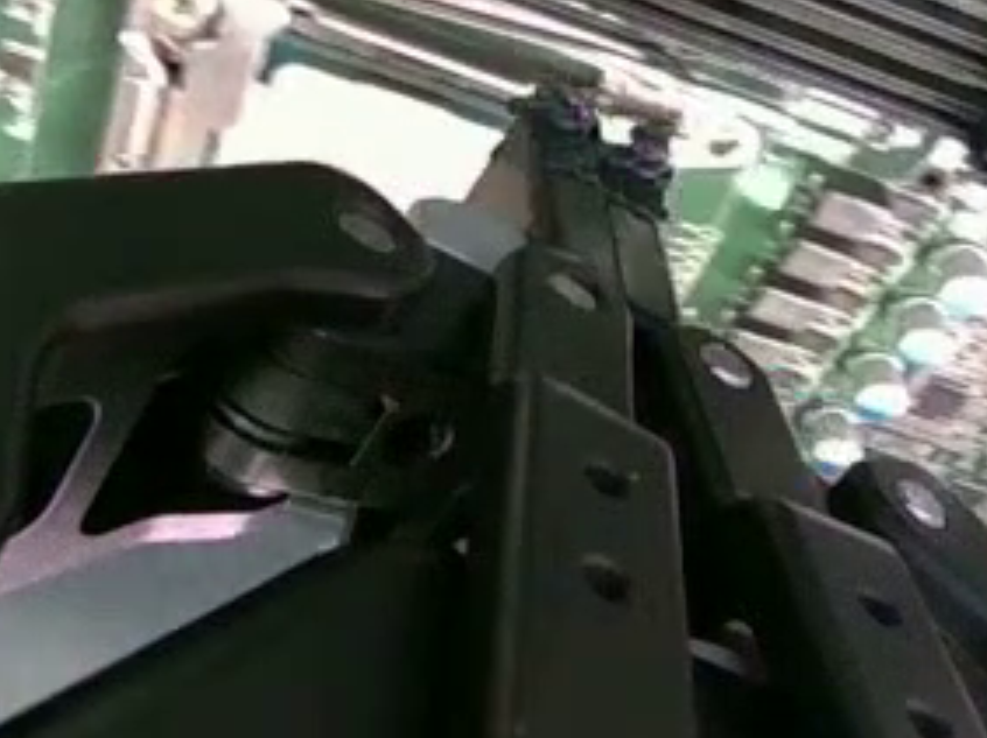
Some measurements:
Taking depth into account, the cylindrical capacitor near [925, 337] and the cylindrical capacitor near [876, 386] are 1.3 cm apart.
